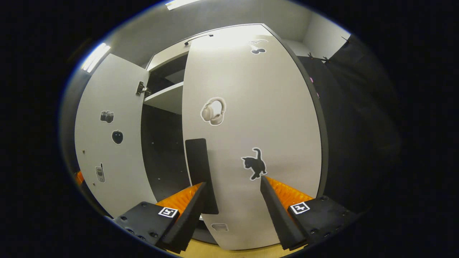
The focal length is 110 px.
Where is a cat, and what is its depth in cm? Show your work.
Position in the image: (254, 163)
Opposite edges: (243, 167), (263, 160)
Apparent size = sqrt((263 - 243)^2 + (167 - 160)^2) = 21 px
Physical size: about 3.5 cm
Depth = focal length * physical size / apparent size = 110 * 3.5 / 21 = 18.3 cm
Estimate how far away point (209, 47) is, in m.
0.23
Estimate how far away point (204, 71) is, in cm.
22.1
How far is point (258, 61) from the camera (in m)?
0.20
